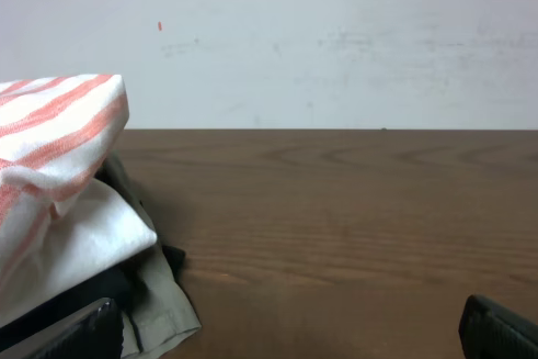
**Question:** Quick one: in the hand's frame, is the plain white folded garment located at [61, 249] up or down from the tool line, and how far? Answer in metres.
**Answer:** 0.046 m down.

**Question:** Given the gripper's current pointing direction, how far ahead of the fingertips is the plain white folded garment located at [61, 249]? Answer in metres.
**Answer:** About 0.094 m.

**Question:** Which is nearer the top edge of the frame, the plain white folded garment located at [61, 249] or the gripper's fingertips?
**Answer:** The plain white folded garment located at [61, 249].

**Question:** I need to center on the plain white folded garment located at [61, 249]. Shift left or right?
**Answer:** Left.

